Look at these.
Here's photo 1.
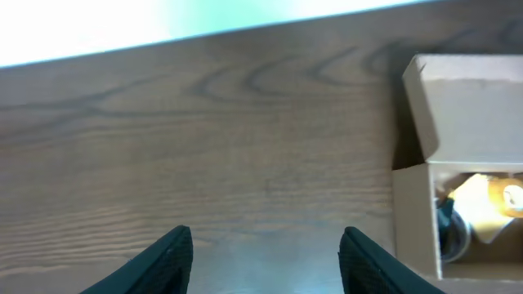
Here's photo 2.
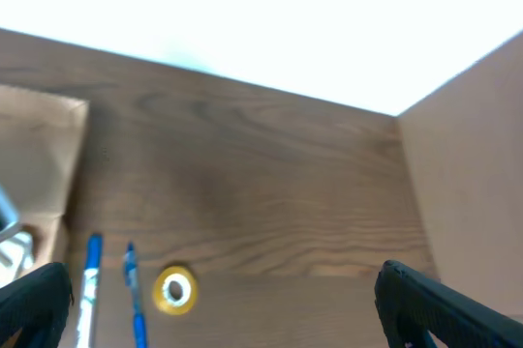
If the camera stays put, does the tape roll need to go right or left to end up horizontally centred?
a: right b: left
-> a: right
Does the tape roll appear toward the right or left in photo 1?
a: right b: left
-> a: right
